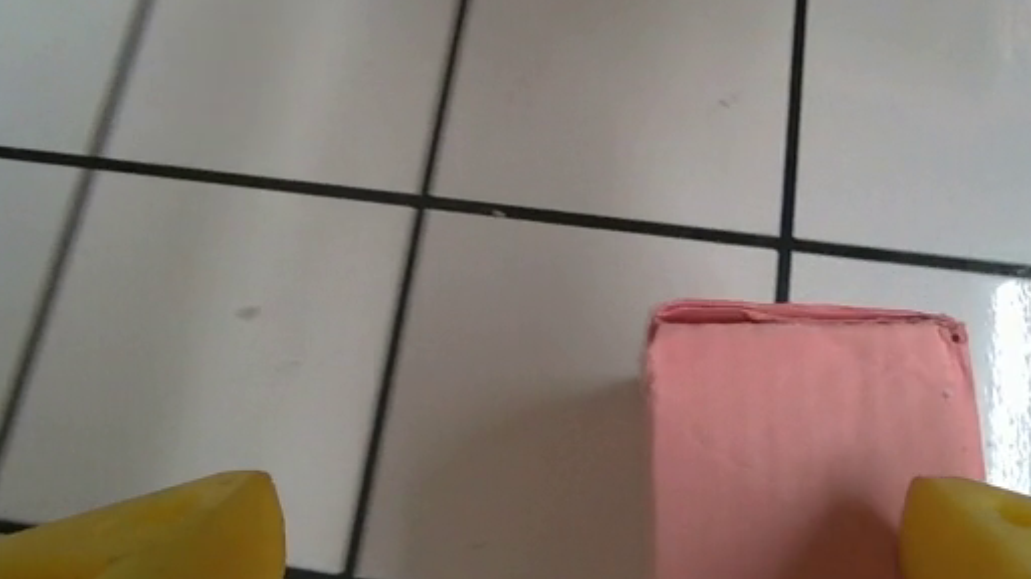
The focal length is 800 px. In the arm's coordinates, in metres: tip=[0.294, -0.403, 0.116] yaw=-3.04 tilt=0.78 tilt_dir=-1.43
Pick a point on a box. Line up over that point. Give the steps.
Box: pixel (804, 513)
Going straight down, the gripper lands at: (607, 502)
Error right in the picture ≈ 0.025 m
Error up in the picture ≈ 0.000 m
Picture right, in the arm's axes = (cos(yaw), sin(yaw)) = (cos(-3.04), sin(-3.04)) = (-0.995, -0.101)
Picture up, in the arm's axes = (-sin(yaw), cos(yaw)) = (0.101, -0.995)
Move = error right × picture right + error up × picture up = 0.025 × (-0.995, -0.101) + 0.000 × (0.101, -0.995) = (-0.025, -0.003) m
Goal = tip + move = (0.294, -0.403) + (-0.025, -0.003) = (0.269, -0.406) m
Distance to move = √((-0.025)² + (-0.003)²) = 0.025 m
Lined up before the move (within 0.02 m)? 0.025 ≥ 0.02, so no
